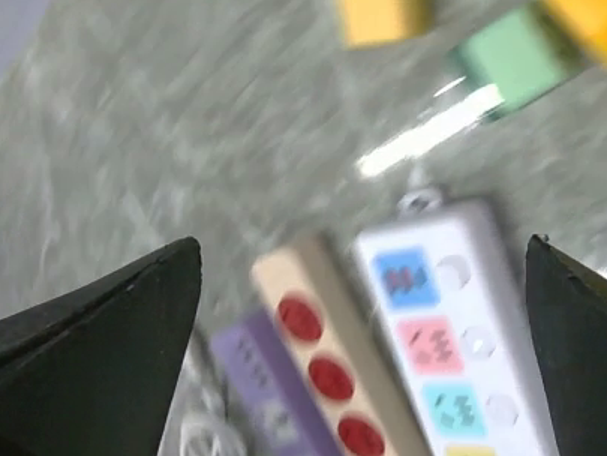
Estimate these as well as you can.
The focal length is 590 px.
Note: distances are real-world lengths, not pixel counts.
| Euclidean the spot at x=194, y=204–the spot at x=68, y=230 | 20.1 cm |
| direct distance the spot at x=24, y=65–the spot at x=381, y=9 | 40.3 cm |
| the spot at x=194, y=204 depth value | 47.6 cm |
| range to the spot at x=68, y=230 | 61.4 cm |
